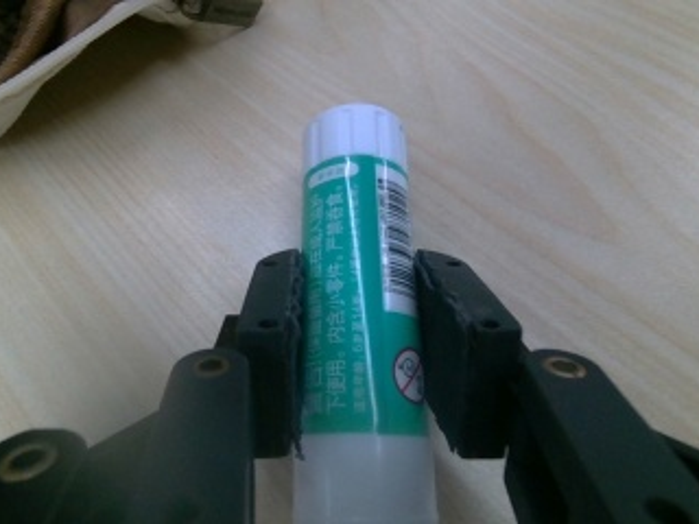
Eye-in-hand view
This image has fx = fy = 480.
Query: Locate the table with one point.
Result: (621, 143)
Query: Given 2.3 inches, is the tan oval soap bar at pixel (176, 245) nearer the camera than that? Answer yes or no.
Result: no tan oval soap bar in this image
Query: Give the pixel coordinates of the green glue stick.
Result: (361, 328)
